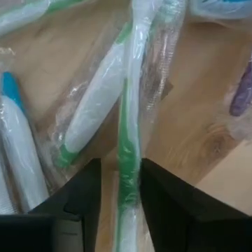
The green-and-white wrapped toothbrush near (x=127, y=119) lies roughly 1 inch from the fingertips.
